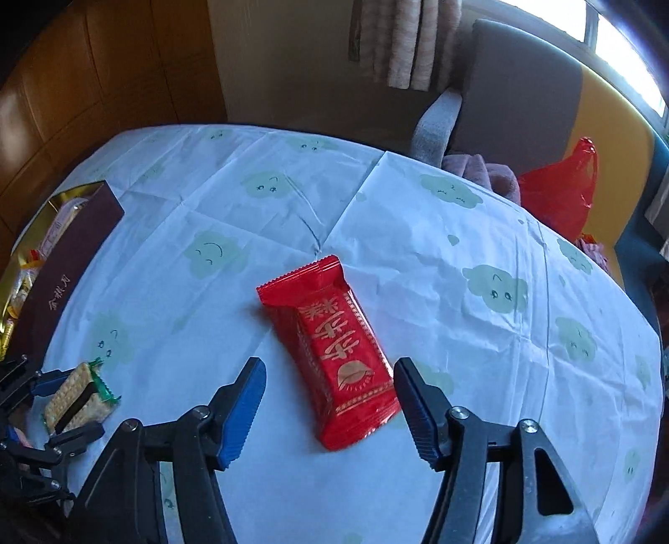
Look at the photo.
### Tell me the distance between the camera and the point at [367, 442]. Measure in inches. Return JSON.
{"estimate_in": 5.1}

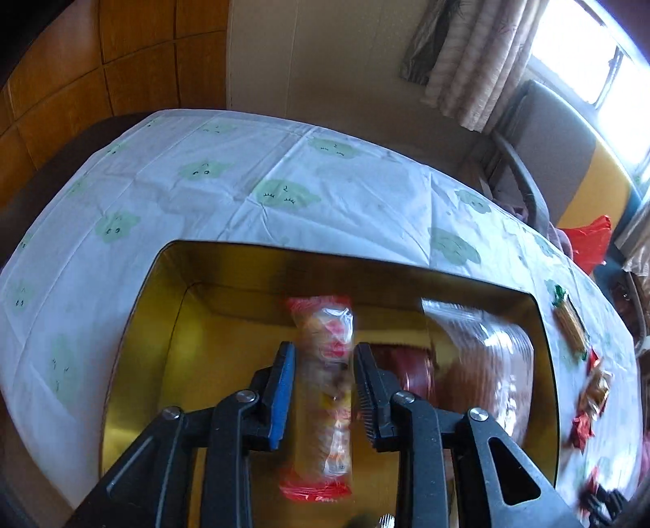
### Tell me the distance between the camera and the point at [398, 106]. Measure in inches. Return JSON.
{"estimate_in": 36.4}

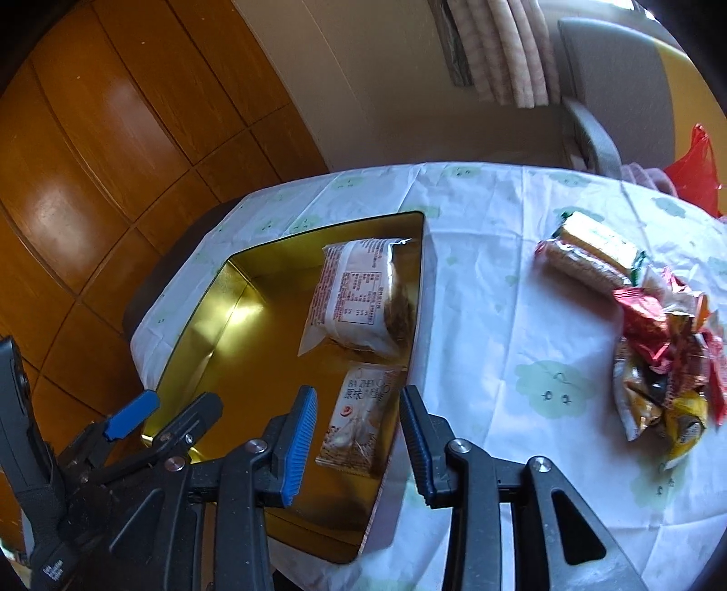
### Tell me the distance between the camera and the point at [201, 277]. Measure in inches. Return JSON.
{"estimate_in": 19.7}

